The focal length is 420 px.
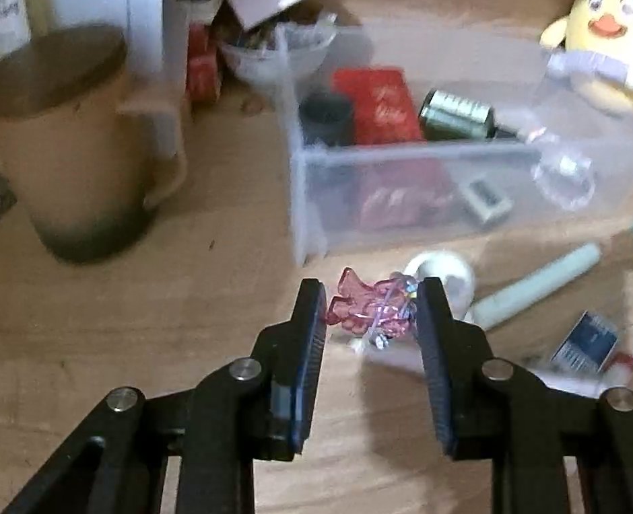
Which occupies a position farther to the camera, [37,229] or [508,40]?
[508,40]

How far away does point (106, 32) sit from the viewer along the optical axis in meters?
0.177

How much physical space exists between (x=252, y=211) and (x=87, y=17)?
6.66 inches

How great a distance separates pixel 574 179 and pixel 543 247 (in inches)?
1.96

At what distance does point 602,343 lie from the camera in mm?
187

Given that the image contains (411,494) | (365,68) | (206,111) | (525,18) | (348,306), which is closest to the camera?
(348,306)

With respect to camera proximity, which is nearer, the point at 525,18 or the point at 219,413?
the point at 219,413

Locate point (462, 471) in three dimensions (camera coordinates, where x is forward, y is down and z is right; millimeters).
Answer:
(159, 99, 61)

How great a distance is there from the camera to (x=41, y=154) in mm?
162

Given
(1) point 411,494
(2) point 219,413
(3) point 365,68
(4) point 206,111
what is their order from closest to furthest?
(2) point 219,413 → (1) point 411,494 → (3) point 365,68 → (4) point 206,111

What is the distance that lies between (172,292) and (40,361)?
0.090 metres

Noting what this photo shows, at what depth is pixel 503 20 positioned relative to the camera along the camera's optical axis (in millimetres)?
390

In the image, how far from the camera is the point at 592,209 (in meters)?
0.252

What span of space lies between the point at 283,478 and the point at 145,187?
0.171 m

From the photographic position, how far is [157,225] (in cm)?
25.0

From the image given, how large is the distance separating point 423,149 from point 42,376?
0.756 ft

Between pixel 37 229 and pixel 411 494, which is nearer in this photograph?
pixel 411 494

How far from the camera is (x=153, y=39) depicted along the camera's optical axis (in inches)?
8.46

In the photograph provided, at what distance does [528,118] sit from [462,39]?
114 millimetres

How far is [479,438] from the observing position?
6.7 centimetres

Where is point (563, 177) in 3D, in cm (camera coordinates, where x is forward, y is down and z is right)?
(21.6, -4.5, 15.0)

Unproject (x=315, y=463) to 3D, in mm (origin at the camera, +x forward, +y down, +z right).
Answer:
(165, 91, -3)

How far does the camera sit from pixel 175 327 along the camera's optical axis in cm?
20.7
